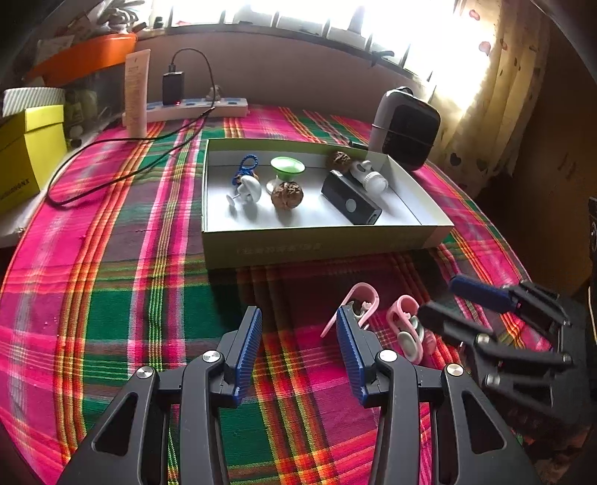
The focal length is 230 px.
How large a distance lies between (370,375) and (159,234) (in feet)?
0.571

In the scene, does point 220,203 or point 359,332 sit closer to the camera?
point 359,332

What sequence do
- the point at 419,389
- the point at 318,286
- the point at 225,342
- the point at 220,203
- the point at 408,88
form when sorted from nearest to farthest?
the point at 419,389 → the point at 225,342 → the point at 318,286 → the point at 220,203 → the point at 408,88

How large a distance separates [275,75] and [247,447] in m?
0.682

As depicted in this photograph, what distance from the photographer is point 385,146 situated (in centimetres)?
32.2

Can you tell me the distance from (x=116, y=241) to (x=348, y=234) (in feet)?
0.608

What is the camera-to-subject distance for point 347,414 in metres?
0.107

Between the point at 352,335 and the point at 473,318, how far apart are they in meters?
0.175

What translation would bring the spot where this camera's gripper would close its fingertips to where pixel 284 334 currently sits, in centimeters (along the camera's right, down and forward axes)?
(-0.8, 1.5, 0.3)

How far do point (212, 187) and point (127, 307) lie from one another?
0.138 metres

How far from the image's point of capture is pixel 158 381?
0.063 m

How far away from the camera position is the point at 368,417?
0.107 meters

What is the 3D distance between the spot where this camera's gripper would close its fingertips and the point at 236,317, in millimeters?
38

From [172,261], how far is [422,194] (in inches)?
10.56

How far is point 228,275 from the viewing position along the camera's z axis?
0.498 feet

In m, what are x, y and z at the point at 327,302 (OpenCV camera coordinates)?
(0.020, 0.033, 0.155)

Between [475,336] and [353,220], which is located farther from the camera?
[353,220]

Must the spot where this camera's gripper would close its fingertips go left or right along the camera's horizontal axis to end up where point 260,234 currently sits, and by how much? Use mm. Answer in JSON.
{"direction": "left", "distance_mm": 22}

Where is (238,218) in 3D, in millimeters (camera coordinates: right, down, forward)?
(-50, -29, 187)

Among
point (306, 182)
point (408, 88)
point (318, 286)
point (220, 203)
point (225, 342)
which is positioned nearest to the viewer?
point (225, 342)

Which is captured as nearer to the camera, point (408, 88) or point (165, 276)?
point (165, 276)

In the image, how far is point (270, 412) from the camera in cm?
10.1

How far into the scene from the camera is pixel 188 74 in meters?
0.397

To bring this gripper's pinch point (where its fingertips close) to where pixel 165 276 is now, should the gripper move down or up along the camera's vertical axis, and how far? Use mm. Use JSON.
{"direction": "up", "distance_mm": 19}

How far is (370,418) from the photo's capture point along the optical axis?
0.347 feet

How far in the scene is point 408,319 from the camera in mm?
141

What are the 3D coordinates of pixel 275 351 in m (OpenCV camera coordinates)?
(-0.013, 0.057, 0.125)
